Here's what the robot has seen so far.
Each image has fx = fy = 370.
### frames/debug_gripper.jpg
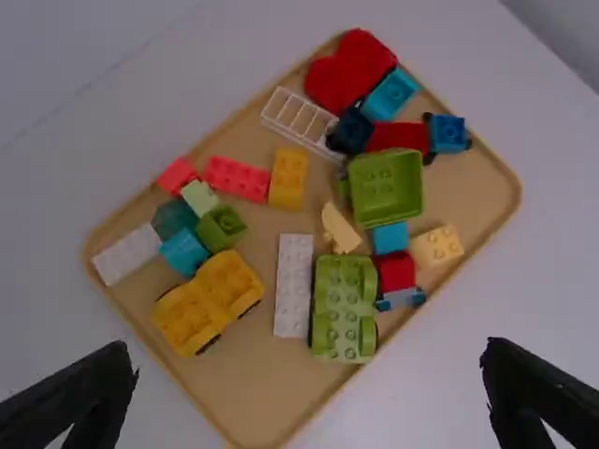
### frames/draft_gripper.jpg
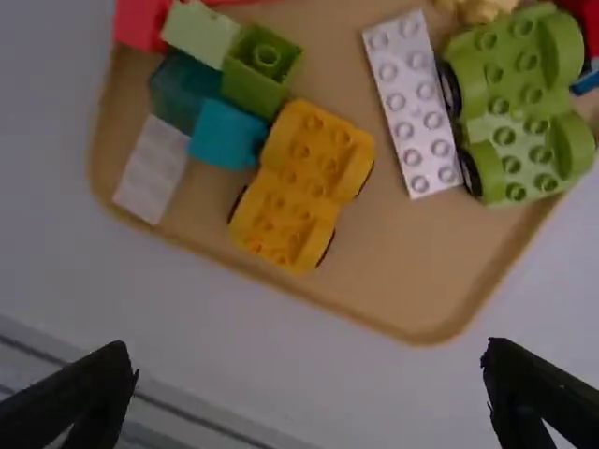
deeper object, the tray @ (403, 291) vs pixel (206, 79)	The tray @ (403, 291).
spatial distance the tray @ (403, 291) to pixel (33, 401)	218 mm.
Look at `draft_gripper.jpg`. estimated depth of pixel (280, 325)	268 mm.
